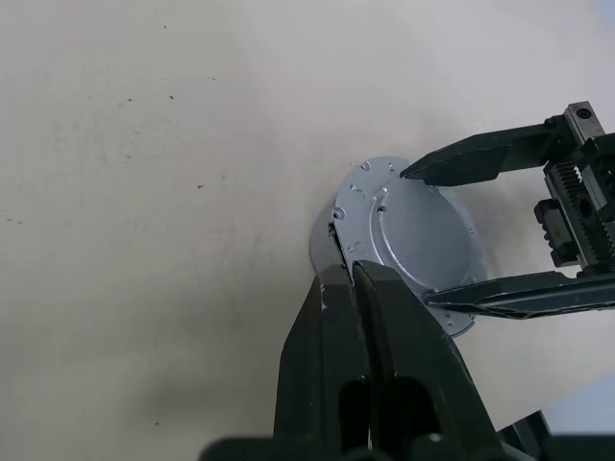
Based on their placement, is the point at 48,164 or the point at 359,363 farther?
the point at 48,164

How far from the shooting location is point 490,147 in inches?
6.93

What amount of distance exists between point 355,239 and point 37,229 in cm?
12.6

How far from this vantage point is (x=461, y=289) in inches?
6.02

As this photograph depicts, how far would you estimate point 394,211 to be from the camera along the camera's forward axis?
0.563ft

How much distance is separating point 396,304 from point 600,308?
12.5cm

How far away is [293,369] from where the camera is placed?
0.064 metres

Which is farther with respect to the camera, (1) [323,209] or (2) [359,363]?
(1) [323,209]

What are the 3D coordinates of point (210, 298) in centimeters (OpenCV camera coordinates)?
(-4.2, 2.8, 16.4)

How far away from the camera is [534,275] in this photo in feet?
0.499

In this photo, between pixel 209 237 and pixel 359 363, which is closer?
pixel 359 363

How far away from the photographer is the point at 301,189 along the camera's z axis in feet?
0.667

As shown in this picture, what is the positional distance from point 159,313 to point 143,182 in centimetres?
6.0

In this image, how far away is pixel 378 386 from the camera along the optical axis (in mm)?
63

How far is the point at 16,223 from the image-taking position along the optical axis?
0.473 feet

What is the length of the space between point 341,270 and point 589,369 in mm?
258

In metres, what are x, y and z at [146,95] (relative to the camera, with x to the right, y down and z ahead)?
(-0.080, -0.068, 0.186)

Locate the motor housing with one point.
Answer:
[332, 235]
